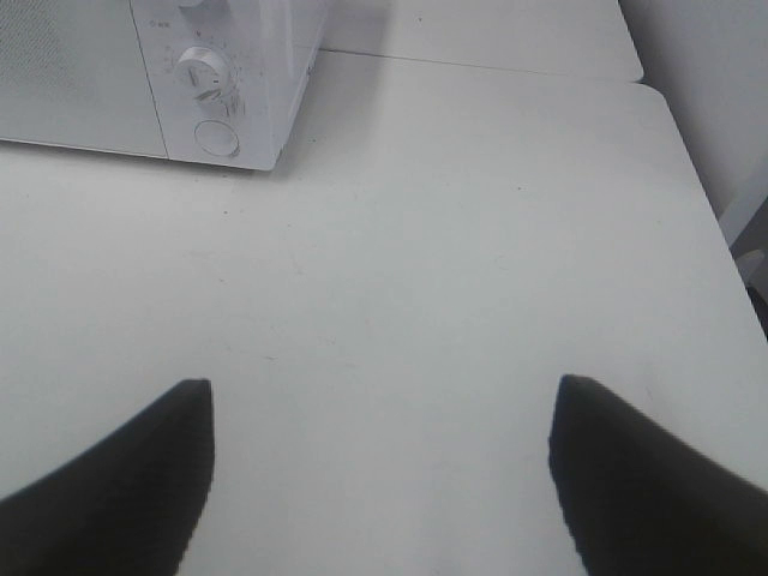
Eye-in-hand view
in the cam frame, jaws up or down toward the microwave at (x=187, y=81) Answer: Up
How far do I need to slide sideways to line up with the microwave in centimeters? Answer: Left 13.7 cm
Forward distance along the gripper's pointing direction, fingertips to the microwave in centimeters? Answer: Roughly 36.6 cm
